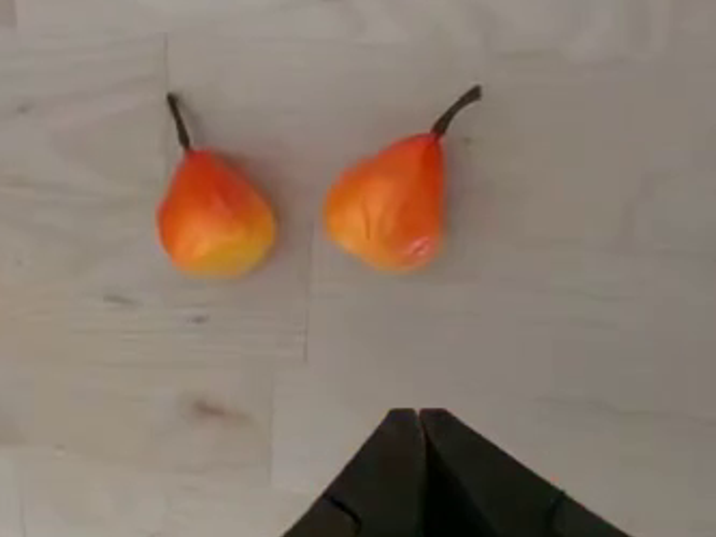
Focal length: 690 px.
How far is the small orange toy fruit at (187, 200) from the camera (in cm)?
19.1
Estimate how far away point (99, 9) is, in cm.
19.4
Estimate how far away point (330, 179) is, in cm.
19.6
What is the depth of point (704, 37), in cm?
16.3
